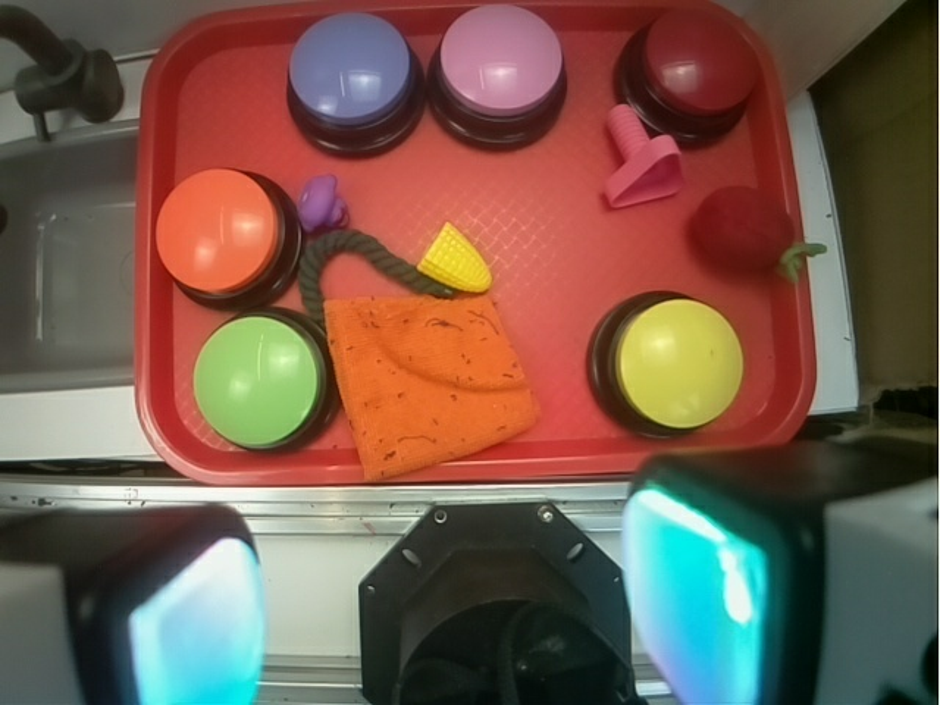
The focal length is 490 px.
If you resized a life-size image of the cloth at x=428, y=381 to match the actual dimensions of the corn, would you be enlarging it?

No.

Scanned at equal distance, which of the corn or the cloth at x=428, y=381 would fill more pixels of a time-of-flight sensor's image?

The cloth.

